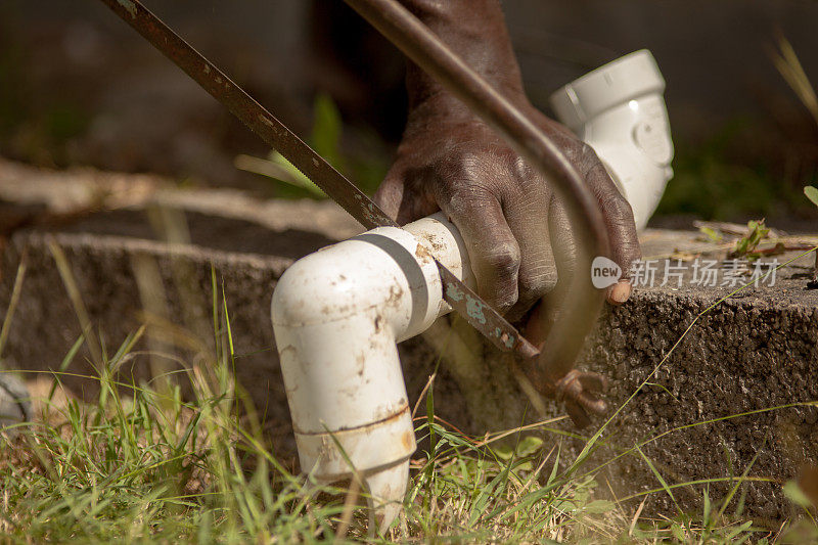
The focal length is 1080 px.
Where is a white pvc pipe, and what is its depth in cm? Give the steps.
Position in the image: (407, 297)
Endpoints: (292, 423), (656, 72)
Span in pixels = √((656 − 292)² + (423 − 72)²) = 506 px
Physical span ≈ 25.0 cm
Distance from the camera = focal length × physical span ÷ span in pixels = 1080 × 25.0 ÷ 506 = 53.4 cm
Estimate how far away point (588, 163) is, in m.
0.610
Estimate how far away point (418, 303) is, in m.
0.549
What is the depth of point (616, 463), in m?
0.624
